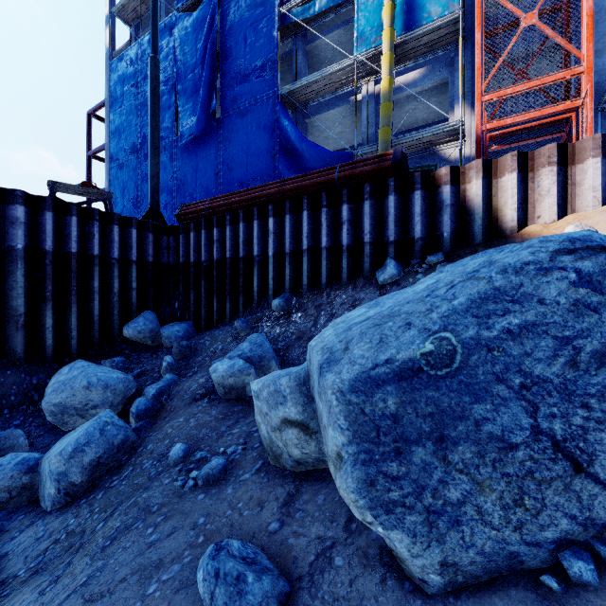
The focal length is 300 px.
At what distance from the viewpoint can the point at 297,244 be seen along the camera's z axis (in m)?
7.35

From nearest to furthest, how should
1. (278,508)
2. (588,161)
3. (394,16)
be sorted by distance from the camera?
(278,508)
(588,161)
(394,16)

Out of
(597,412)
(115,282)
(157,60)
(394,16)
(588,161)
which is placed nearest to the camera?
(597,412)

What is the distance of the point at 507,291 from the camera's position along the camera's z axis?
108cm

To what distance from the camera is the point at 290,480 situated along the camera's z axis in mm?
2066

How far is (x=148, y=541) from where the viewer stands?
6.77 ft

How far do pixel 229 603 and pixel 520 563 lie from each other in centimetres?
102

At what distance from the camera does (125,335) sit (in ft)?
25.7

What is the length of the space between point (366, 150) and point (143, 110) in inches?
684

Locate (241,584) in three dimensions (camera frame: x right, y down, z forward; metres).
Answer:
(-0.24, 1.10, 1.18)

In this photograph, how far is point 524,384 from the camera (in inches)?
39.6

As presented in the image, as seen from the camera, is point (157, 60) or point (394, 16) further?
point (394, 16)

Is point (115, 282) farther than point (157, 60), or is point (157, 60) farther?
point (157, 60)

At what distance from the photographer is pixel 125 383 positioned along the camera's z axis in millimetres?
5785

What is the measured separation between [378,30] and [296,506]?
54.2 feet

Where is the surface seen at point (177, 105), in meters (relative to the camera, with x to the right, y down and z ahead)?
(-7.95, -12.51, 19.20)

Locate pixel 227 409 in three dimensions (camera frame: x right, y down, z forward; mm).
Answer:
(-1007, 1425, 4055)

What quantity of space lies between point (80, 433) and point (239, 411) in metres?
1.88

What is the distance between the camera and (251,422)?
11.6 feet

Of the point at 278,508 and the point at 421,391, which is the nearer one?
the point at 421,391

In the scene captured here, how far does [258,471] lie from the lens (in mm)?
2371

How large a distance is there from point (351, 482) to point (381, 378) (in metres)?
0.39

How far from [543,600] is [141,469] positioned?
3681 millimetres
